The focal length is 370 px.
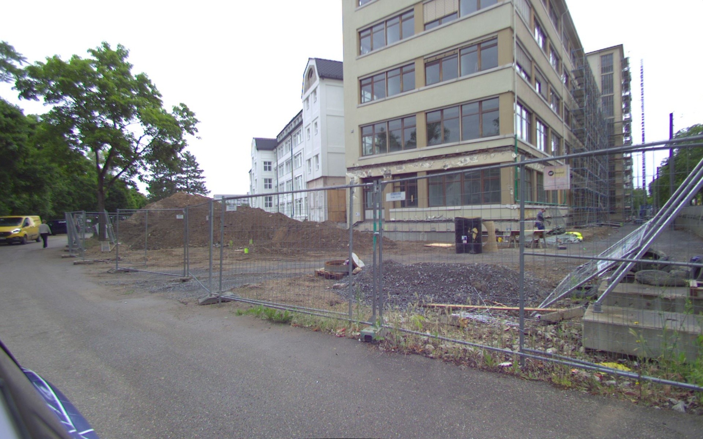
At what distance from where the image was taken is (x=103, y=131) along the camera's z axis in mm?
19769

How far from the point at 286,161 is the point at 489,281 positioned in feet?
223

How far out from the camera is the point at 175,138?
21171 mm

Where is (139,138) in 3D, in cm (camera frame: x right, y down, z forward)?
(-1190, -449, 2106)

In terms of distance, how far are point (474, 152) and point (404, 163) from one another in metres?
5.28

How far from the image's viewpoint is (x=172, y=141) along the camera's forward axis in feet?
70.3

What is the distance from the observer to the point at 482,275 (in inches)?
274

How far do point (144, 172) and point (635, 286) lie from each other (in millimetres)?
25477

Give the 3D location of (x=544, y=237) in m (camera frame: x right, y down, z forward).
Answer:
(9.15, 0.85, 16.86)

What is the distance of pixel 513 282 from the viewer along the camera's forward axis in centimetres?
675

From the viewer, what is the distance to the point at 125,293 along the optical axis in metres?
8.22

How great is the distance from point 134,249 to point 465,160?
69.4 ft

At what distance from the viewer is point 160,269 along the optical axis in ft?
42.5

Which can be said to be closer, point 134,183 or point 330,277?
point 330,277

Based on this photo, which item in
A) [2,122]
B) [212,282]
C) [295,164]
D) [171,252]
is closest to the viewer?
[212,282]

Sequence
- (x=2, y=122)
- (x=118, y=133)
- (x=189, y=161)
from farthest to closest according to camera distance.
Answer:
(x=189, y=161), (x=2, y=122), (x=118, y=133)

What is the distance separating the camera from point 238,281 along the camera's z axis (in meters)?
9.84

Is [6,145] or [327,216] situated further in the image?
[327,216]

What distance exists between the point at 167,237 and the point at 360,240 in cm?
1129

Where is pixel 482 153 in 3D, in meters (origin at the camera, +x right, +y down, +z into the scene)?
(8.84, -4.10, 23.65)

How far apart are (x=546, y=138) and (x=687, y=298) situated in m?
30.6

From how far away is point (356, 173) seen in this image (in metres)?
30.0

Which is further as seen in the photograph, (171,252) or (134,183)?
(134,183)
